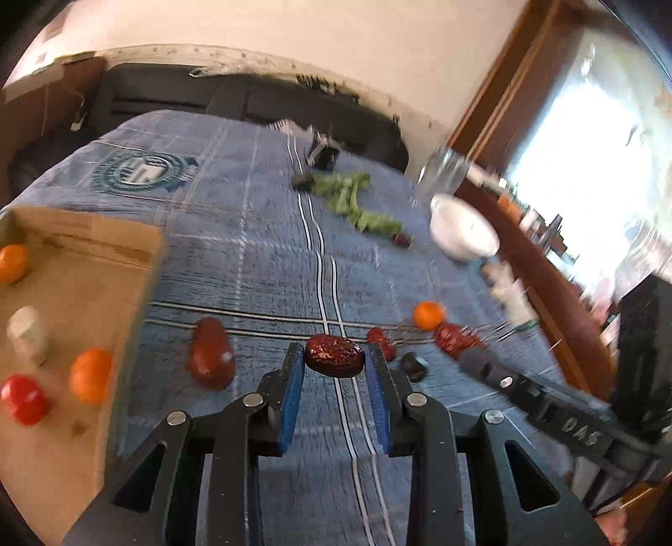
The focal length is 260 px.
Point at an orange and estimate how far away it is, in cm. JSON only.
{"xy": [427, 315], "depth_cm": 24.7}
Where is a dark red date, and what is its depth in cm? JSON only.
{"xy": [333, 355], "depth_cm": 11.2}
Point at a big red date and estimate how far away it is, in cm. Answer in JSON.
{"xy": [209, 353], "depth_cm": 12.9}
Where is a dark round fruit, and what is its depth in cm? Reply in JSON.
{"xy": [413, 366], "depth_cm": 19.4}
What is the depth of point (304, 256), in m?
0.234
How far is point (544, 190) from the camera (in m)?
0.901
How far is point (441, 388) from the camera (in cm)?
20.8
